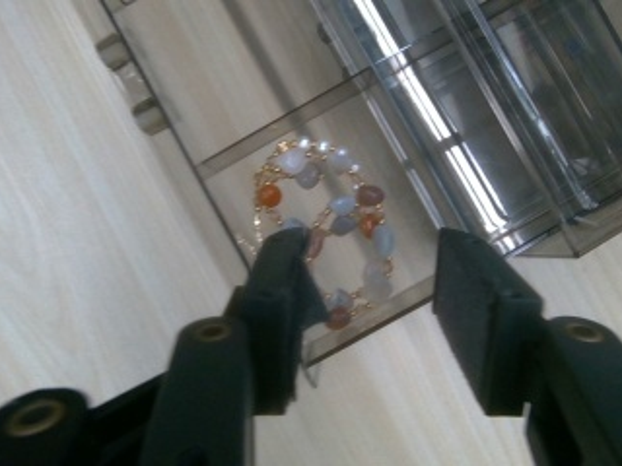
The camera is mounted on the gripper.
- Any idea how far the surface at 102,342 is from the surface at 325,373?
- 0.116 m.
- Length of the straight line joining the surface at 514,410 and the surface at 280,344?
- 0.044 m.
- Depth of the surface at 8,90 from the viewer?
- 0.226 m.
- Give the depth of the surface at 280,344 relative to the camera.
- 0.075 m.
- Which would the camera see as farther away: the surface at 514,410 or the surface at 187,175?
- The surface at 187,175.
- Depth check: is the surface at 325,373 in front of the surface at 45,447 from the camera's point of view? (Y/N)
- N.
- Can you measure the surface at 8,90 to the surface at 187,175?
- 0.103 m.
